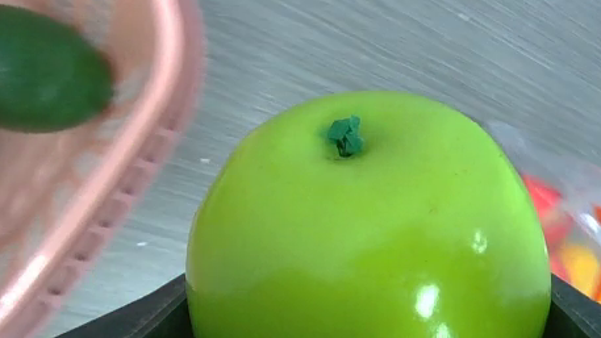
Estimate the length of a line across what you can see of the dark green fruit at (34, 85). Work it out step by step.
Physical size ≈ 6.6 cm
Edge pixels: (34, 12), (34, 133)
Size in the image = 133 - 12 = 121 px
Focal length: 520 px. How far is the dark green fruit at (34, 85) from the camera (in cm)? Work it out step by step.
Distance = focal length * physical size / size in the image = 520 * 6.6 / 121 = 28.4 cm
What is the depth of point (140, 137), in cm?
19.2
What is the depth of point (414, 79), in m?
0.45
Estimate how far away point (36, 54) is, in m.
0.27
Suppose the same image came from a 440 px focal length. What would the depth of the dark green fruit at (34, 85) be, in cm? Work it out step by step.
Distance = focal length * physical size / size in the image = 440 * 6.6 / 121 = 24.0 cm
